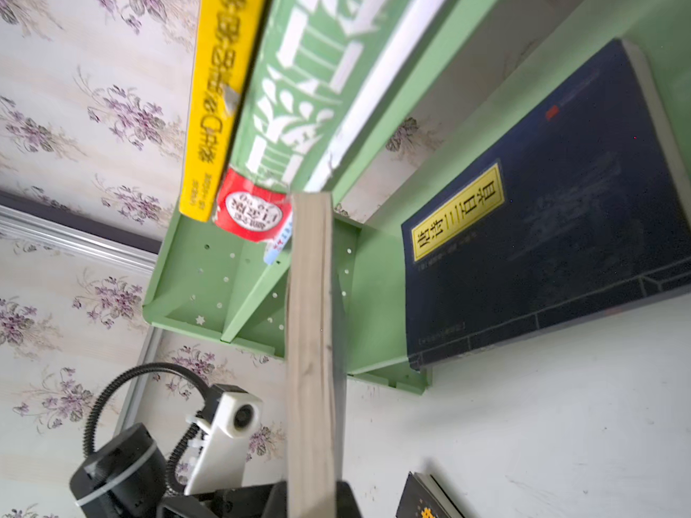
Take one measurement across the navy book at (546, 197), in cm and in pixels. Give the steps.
Actual span ≈ 19.1 cm
Opposite edges: (404, 242), (680, 155)
Apparent span = √((680 - 404)² + (242 - 155)²) = 289 px
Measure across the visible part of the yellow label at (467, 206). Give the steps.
Actual span ≈ 8.9 cm
Opposite edges: (413, 249), (501, 181)
Apparent span = √((501 - 413)² + (249 - 181)²) = 111 px
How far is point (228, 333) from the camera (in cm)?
35.5
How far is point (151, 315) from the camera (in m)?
0.370
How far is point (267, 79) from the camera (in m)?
0.094
